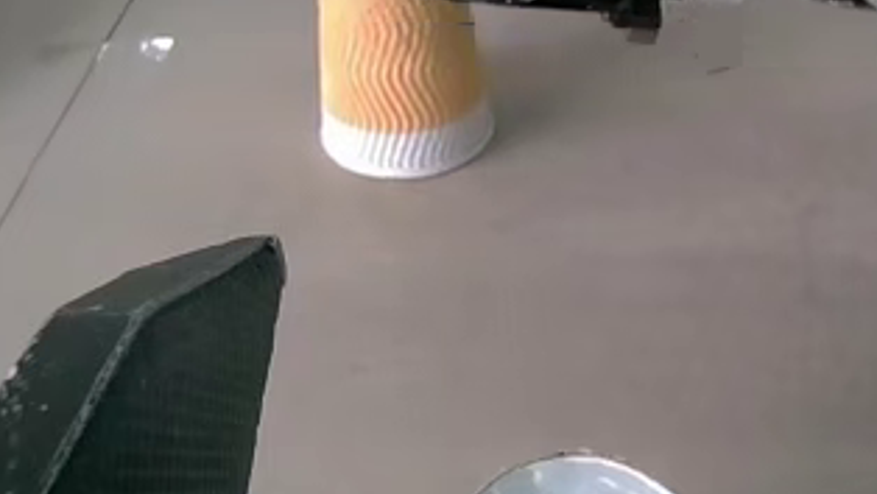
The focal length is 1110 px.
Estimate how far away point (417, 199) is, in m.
0.407
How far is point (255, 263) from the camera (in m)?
0.097
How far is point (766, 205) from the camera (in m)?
0.404
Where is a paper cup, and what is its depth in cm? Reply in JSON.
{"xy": [406, 110], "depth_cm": 40.2}
